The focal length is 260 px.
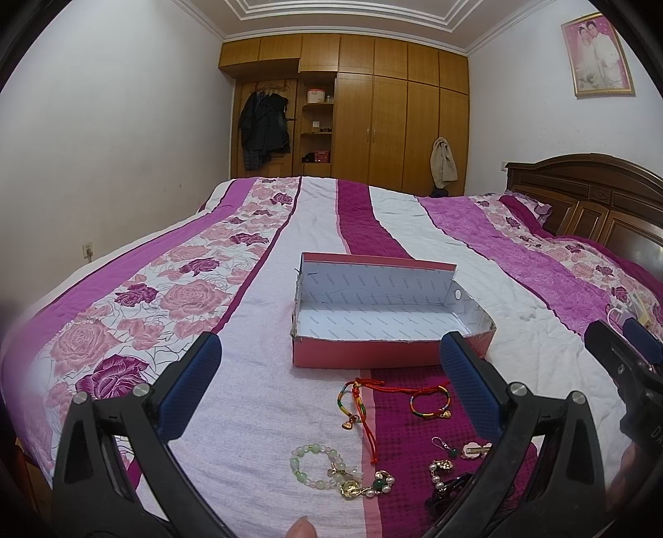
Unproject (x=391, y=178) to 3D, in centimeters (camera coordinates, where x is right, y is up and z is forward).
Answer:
(71.2, 93.4, 263.7)

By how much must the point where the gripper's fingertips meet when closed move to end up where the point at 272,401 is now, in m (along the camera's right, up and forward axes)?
(-0.055, -0.105, 0.097)

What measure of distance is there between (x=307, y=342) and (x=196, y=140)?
2719 millimetres

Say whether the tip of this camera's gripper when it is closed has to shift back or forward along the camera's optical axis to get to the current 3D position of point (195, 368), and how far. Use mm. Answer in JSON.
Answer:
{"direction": "back", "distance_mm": 53}

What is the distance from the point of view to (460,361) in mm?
84

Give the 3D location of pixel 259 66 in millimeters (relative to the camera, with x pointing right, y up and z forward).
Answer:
(-826, 2397, 2330)

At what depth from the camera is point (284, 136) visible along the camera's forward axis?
289.7cm

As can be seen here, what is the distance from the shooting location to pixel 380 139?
248.3 centimetres

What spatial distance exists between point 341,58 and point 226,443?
314.8 centimetres

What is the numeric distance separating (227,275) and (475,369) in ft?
1.54

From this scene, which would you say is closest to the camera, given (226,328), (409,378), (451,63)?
(409,378)

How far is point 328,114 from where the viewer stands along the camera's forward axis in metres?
2.81

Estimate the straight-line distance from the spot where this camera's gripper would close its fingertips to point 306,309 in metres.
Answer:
0.28

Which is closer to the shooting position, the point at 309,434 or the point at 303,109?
the point at 309,434

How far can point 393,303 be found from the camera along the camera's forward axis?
1.439 feet

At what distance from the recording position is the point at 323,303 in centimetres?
42.3

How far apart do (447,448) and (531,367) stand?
8.01 inches

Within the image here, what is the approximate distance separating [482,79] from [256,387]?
327.2 centimetres

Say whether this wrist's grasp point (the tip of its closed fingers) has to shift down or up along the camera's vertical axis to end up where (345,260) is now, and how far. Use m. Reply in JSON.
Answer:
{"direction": "up", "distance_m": 0.040}

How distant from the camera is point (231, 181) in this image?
53.00 inches

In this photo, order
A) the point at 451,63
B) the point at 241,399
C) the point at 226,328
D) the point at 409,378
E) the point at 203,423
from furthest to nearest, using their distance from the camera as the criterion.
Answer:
1. the point at 451,63
2. the point at 226,328
3. the point at 409,378
4. the point at 241,399
5. the point at 203,423

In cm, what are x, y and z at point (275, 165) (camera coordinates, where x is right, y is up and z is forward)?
(-67.3, 128.0, 309.5)

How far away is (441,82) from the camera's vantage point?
217.5 centimetres

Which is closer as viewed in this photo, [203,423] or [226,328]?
[203,423]

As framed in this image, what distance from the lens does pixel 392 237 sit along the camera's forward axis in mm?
835

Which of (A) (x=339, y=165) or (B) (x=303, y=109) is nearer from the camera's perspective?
(A) (x=339, y=165)

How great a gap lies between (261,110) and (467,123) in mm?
2531
